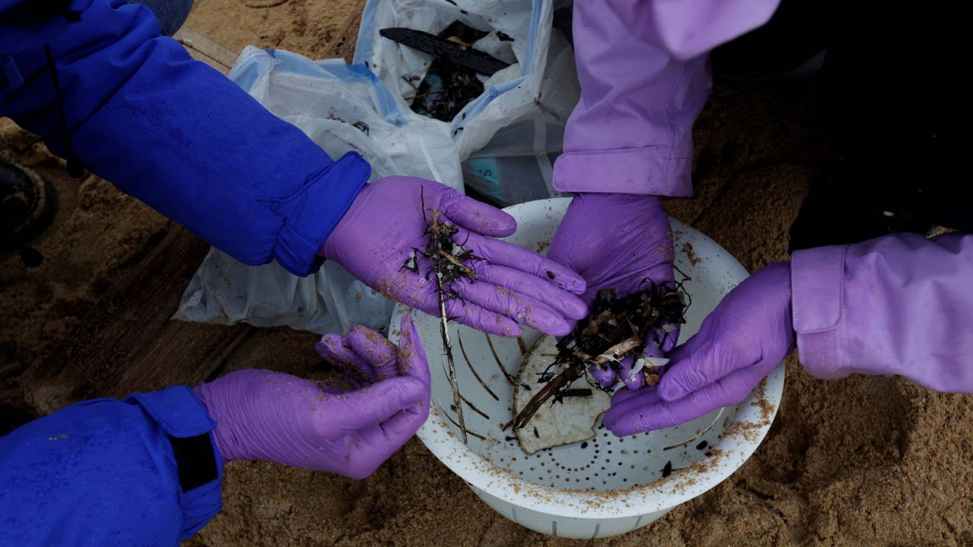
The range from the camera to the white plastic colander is 72 cm.
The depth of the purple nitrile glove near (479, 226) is 70 cm.
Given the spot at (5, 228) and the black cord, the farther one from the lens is the spot at (5, 228).
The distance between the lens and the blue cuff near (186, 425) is 63 cm.
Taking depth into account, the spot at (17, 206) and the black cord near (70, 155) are 30 cm apart.
